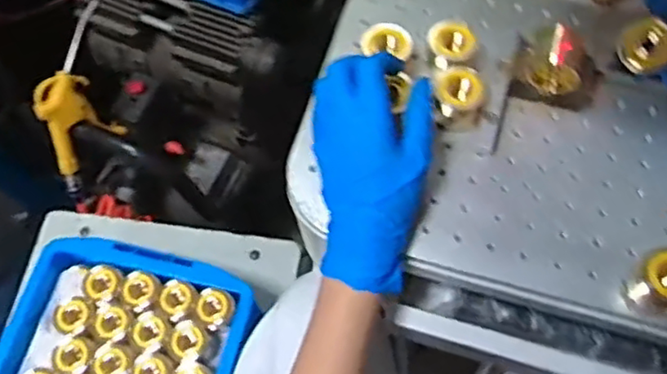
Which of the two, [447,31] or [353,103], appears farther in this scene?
[447,31]

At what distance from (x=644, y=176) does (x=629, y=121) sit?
4.9 centimetres

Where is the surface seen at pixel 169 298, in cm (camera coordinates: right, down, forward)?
(-17.1, 11.7, 66.4)

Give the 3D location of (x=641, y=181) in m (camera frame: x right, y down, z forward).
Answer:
(0.241, -0.004, 0.491)

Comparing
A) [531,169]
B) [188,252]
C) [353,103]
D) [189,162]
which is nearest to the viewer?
[353,103]

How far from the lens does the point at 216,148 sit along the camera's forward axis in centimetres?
102.4

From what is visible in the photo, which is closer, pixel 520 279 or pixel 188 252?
pixel 520 279

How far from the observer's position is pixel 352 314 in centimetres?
43.3

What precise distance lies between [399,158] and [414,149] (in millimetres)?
12

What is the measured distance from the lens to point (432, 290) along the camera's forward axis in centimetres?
54.8

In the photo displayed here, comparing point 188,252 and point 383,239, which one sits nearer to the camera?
point 383,239

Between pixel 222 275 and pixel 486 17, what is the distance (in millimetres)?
373

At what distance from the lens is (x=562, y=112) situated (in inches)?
20.52

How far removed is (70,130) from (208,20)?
23.2cm

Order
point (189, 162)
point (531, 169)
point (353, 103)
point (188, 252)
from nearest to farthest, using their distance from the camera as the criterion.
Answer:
point (353, 103) < point (531, 169) < point (188, 252) < point (189, 162)

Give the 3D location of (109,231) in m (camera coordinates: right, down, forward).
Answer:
(-0.289, 0.057, 0.827)

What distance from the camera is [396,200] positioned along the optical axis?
447mm

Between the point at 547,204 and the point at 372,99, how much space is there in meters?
0.165

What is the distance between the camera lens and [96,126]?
0.814 metres

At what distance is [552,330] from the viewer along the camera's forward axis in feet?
1.683

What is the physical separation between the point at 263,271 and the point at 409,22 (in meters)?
0.371

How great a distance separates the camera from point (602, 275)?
0.464 meters

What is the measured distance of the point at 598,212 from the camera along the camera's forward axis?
483 millimetres
